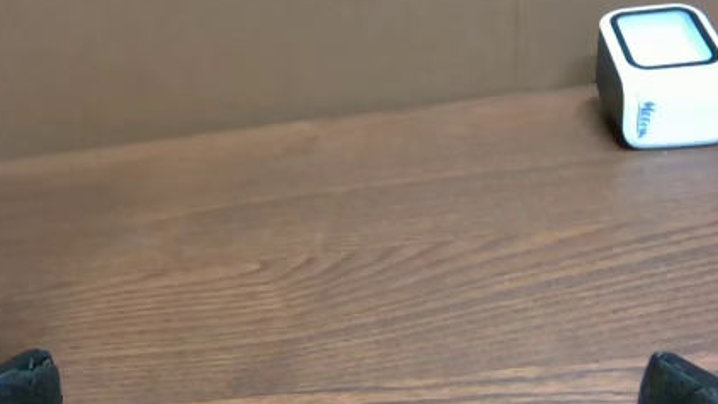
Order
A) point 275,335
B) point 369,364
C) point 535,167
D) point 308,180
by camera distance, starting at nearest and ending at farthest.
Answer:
point 369,364 → point 275,335 → point 535,167 → point 308,180

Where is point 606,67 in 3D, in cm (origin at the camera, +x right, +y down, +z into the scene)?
(22.7, -12.4, 50.6)

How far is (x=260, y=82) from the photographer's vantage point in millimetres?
627

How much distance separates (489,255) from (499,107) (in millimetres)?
253

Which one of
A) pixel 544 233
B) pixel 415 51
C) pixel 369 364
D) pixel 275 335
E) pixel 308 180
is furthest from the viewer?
pixel 415 51

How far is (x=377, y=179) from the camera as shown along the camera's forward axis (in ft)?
1.633

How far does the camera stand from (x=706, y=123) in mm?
459

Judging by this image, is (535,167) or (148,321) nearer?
(148,321)

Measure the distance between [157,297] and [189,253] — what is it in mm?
52

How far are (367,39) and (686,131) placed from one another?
31.9 centimetres

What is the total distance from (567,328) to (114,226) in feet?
1.248

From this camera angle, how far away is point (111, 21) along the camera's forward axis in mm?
594

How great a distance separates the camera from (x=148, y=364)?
340mm

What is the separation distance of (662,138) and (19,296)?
1.760 ft

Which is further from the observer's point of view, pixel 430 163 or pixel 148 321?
pixel 430 163

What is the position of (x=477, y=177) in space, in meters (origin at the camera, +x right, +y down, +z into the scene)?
(0.102, -0.021, 0.478)

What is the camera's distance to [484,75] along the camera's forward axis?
0.614m

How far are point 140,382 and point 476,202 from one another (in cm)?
27.5

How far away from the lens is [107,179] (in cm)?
57.2

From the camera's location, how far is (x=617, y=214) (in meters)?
0.408

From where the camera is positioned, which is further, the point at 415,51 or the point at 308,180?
the point at 415,51

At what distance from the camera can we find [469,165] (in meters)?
0.497

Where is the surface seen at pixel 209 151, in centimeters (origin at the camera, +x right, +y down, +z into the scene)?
(-16.3, -5.5, 59.5)
